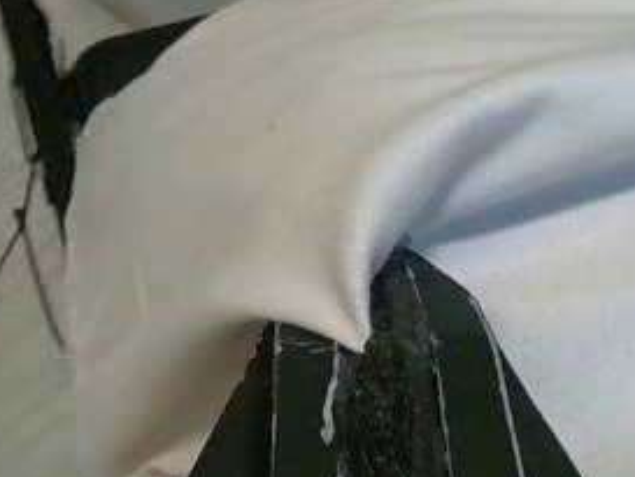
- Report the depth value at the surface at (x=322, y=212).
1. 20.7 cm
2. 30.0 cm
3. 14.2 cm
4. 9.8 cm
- 4.
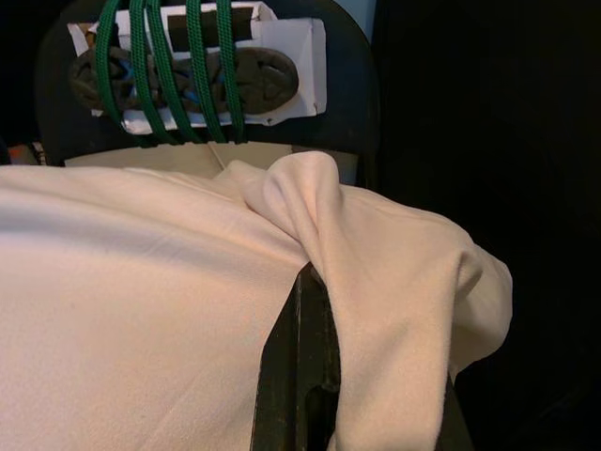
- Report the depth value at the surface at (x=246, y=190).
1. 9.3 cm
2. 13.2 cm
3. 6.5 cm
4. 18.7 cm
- 2.
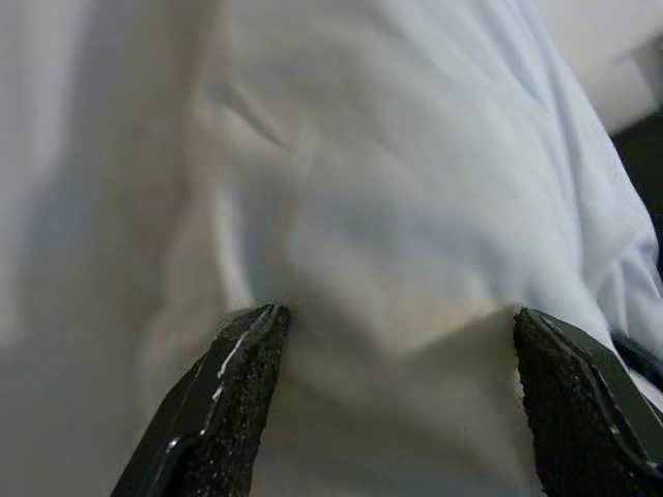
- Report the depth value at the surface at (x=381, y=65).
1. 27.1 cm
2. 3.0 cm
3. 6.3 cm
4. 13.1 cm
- 4.
